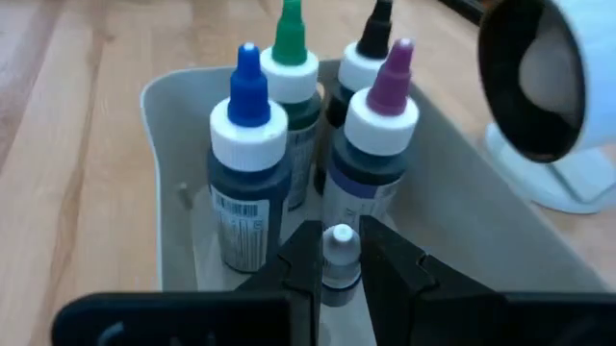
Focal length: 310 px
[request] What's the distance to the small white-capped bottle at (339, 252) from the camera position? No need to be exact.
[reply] Somewhere near 10cm.
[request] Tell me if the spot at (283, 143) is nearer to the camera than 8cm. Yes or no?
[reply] no
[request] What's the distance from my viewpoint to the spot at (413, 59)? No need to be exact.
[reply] Estimated at 37cm.
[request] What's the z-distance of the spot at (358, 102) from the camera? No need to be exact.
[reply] Approximately 12cm.
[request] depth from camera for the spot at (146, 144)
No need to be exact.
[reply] Approximately 23cm.
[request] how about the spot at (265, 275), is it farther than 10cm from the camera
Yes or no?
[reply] no
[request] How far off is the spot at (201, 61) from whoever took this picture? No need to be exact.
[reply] Maybe 31cm.
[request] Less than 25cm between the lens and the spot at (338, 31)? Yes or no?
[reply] no
